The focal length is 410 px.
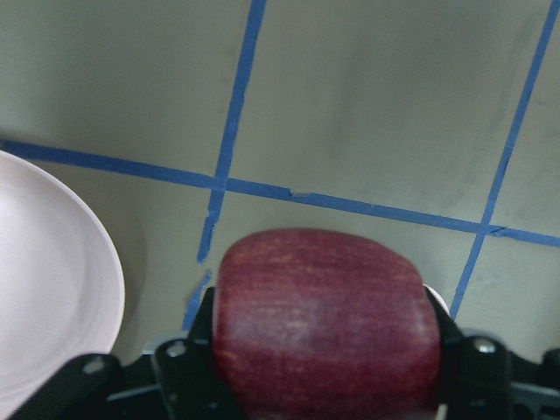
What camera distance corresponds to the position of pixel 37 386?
0.287 meters

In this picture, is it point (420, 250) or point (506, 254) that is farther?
point (506, 254)

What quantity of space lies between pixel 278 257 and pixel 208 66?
7.80 inches

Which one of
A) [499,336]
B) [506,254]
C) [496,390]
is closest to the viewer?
[496,390]

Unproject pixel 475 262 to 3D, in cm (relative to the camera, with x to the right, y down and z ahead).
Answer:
(17.7, 5.1, 38.5)

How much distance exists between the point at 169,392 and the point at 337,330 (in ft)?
0.145

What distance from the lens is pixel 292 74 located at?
296 mm

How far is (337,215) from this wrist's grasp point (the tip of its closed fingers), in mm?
180

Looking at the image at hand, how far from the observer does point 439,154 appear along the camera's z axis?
0.345 meters

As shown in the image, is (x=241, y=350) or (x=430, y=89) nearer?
(x=241, y=350)

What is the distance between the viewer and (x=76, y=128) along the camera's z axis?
26.6cm

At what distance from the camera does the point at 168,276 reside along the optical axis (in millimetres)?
308

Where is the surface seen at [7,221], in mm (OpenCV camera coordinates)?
(-181, 9, 265)

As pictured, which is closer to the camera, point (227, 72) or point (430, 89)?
point (227, 72)

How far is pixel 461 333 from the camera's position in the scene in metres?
0.116

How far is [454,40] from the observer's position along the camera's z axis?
322 mm

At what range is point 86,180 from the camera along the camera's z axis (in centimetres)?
27.6

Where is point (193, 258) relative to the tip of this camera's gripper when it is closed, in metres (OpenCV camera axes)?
(-0.082, -0.001, 0.151)

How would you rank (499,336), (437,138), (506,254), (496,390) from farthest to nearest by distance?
(499,336)
(506,254)
(437,138)
(496,390)

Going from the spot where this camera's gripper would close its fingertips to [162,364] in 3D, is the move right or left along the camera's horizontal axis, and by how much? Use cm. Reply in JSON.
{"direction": "left", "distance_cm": 4.2}

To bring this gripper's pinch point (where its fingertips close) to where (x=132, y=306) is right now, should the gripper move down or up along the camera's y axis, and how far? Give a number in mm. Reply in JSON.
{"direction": "down", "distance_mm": 35}

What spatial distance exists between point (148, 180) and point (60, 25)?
0.108 m

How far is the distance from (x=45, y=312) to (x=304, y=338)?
0.255 meters

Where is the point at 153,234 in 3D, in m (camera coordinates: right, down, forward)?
(-0.097, 0.019, 0.297)

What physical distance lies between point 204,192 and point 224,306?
0.193m

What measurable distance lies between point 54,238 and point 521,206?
1.283 ft

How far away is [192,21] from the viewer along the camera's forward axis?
0.884 feet
